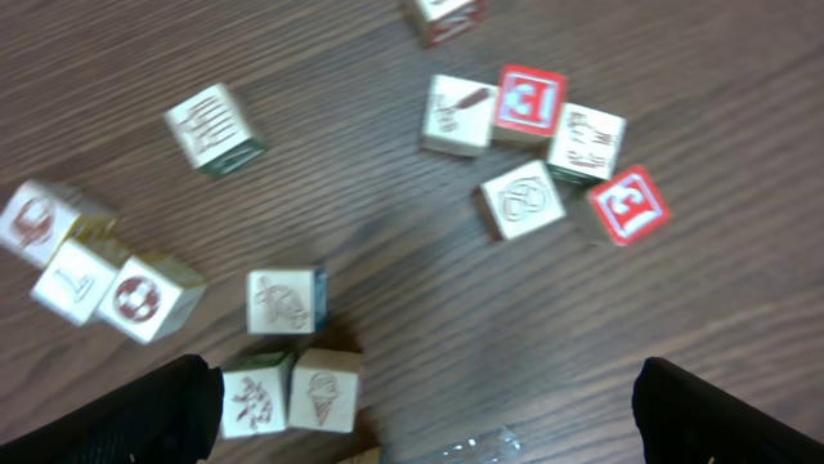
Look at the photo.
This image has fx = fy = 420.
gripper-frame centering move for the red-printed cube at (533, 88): right: 5.6 centimeters / up: 4.7 centimeters
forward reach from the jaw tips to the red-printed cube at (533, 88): 13.3 centimeters
